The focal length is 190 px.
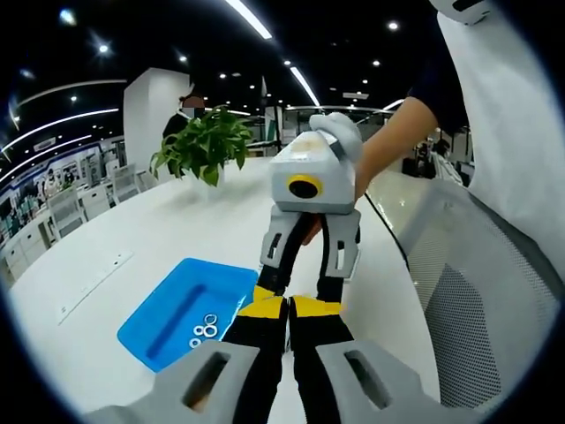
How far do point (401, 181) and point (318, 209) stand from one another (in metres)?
4.83

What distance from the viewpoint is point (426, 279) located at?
0.854ft

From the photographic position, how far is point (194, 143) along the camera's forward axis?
51.2 cm

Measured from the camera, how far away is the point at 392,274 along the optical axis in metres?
0.26

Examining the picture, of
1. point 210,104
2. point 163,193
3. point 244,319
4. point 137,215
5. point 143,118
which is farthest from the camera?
point 210,104

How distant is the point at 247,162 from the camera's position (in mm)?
1475

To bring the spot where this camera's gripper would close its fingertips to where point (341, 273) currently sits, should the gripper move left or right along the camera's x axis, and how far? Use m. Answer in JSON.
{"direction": "right", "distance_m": 0.043}

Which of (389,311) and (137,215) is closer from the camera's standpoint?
(389,311)

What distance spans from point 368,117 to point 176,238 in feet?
20.61

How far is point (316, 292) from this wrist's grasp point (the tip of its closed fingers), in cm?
14.9

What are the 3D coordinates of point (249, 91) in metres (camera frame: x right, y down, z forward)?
(-1.021, -3.332, 4.292)

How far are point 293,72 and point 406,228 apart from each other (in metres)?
4.57

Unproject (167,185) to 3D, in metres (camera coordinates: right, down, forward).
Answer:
(-0.736, -0.168, 0.975)

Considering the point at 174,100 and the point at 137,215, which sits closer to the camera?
the point at 137,215

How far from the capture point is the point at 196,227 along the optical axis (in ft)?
1.48

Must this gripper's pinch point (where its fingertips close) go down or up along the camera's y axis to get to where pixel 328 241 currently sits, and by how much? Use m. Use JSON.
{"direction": "up", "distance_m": 0.032}

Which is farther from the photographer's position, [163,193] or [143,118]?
[143,118]

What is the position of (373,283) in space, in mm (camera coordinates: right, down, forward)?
(135, 111, 250)

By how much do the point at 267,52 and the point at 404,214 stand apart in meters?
3.81

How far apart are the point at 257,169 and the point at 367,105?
5.70m

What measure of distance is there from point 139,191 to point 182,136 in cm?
236.9

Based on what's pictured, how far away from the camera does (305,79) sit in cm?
389.0

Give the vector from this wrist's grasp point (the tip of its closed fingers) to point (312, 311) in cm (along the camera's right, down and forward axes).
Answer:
(1.0, -0.7, -2.9)

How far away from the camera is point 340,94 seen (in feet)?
15.63

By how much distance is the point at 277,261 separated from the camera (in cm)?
17.3

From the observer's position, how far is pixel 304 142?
14.2 cm

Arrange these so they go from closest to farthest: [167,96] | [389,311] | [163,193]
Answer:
[389,311] → [163,193] → [167,96]
